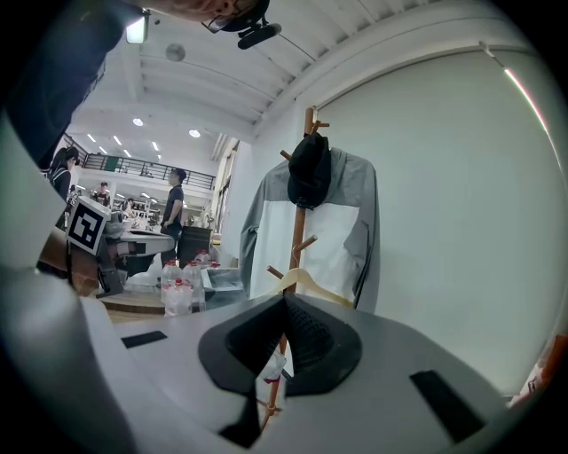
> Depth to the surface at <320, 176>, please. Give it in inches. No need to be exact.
15 in
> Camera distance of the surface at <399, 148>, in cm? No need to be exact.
57 cm
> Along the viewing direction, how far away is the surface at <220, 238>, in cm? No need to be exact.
313 cm
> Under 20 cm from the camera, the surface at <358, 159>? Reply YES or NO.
NO
